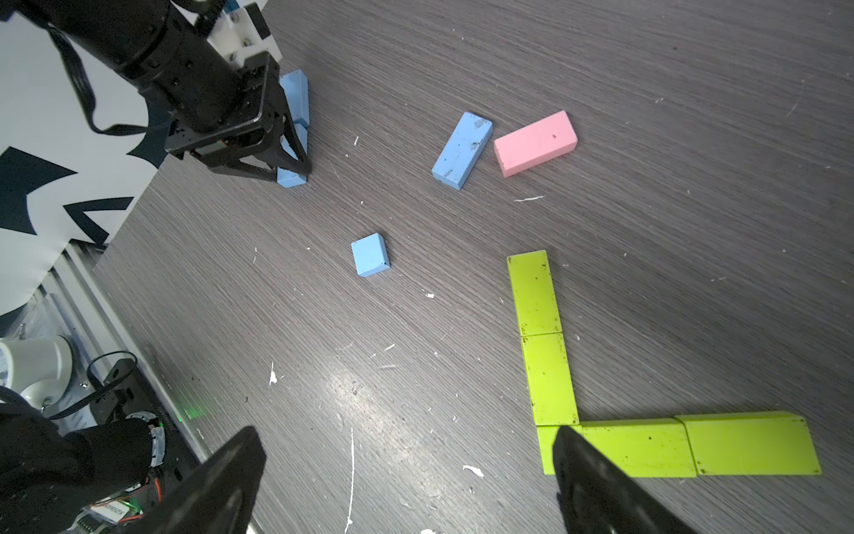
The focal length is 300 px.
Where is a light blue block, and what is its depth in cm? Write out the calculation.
Pixel: (467, 143)
Edges: (448, 141), (478, 158)
Span in the image = sqrt((478 - 448)^2 + (158 - 141)^2) = 34 px
True span ≈ 3.1 cm
Depth = focal length * true span / span in the image = 300 * 3.1 / 34 = 27.4 cm
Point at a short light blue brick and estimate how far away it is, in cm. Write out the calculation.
Pixel: (295, 82)
Edges: (290, 72), (309, 125)
Span in the image = sqrt((309 - 290)^2 + (125 - 72)^2) = 56 px
True span ≈ 6.3 cm
Depth = focal length * true span / span in the image = 300 * 6.3 / 56 = 33.8 cm
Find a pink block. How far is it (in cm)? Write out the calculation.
Pixel: (547, 139)
Edges: (527, 125), (543, 162)
Span in the image = sqrt((543 - 527)^2 + (162 - 125)^2) = 40 px
True span ≈ 3.2 cm
Depth = focal length * true span / span in the image = 300 * 3.2 / 40 = 24.0 cm
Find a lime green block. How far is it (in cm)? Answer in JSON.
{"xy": [757, 442], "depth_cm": 18.1}
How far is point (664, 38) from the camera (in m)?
0.250
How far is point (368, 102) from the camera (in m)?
0.330
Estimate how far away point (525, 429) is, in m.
0.231
